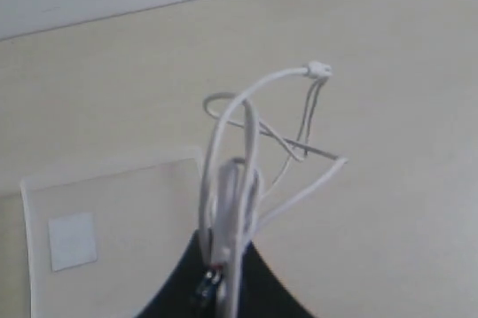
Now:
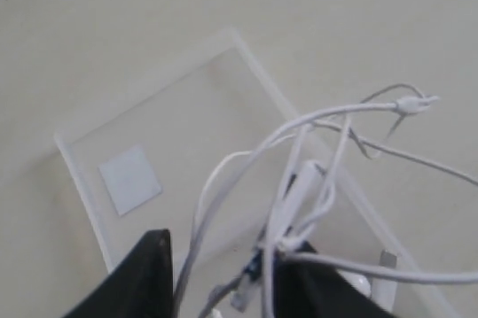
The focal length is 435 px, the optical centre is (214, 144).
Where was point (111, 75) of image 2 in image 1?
[85, 145]
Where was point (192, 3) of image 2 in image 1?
[172, 111]
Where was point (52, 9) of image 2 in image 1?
[53, 69]
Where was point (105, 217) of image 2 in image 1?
[40, 268]
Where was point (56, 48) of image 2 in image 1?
[45, 103]
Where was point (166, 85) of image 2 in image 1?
[129, 170]
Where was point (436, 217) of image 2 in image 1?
out of view
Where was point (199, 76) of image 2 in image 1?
[158, 172]
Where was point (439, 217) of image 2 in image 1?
out of view
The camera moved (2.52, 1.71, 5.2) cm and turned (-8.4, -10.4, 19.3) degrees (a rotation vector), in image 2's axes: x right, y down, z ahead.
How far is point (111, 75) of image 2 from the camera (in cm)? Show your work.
In image 1: (85, 145)
Lens distortion: small
Without the rotation = (85, 145) rotated by (8.4, 10.4, -19.3) degrees = (163, 111)
Shift in x = 163 − 111 = 52 px
Pixels from centre = 163 − 214 = -51 px
Depth = (focal length × move right − pixels from centre × move ahead) ÷ shift = (435 × 2.52 − (-51) × 5.2) ÷ 52 = (1096.2 − (-265.2)) ÷ 52 = 1361.4 ÷ 52 = 26.2 cm
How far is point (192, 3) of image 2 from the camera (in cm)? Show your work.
In image 1: (172, 111)
Lens distortion: small
Without the rotation = (172, 111) rotated by (8.4, 10.4, -19.3) degrees = (230, 50)
Shift in y = 50 − 3 = 47 px
Pixels from centre = 50 − 144 = -94 px
Depth = (focal length × move down − pixels from centre × move ahead) ÷ shift = (435 × 1.71 − (-94) × 5.2) ÷ 47 = (743.85 − (-488.8)) ÷ 47 = 1232.65 ÷ 47 = 26.2 cm
